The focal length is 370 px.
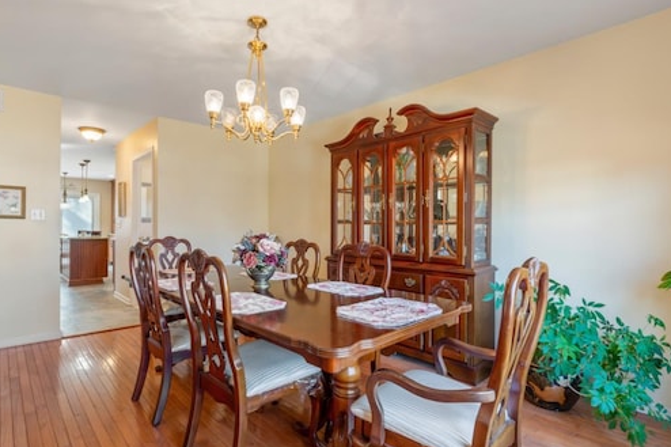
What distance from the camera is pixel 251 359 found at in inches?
71.2

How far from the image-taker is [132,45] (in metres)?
2.45

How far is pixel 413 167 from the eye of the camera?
309 cm

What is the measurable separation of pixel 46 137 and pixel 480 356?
13.3 feet

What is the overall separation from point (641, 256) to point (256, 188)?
3949 mm

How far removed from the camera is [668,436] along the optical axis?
2210 millimetres

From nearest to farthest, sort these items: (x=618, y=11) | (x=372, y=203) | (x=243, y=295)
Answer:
1. (x=243, y=295)
2. (x=618, y=11)
3. (x=372, y=203)

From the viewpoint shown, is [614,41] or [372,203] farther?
[372,203]

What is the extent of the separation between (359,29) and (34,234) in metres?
3.45

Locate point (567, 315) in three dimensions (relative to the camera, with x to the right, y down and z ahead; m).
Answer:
(1.36, 0.55, 2.35)

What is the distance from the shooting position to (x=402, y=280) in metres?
3.06

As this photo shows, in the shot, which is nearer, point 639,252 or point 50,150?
point 639,252

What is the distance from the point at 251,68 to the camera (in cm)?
289

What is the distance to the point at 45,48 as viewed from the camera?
95.2 inches

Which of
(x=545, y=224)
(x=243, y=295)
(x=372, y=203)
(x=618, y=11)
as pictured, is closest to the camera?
(x=243, y=295)

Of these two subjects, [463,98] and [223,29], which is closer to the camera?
[223,29]

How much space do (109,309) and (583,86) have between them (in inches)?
216

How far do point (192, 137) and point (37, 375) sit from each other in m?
2.88

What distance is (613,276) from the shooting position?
257 centimetres

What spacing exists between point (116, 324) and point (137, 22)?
324 cm

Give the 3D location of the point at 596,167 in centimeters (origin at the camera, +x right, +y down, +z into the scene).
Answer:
(170, -37, 262)

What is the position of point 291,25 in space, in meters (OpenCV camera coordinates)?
(-0.29, -1.25, 2.29)

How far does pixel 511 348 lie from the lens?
3.87 ft
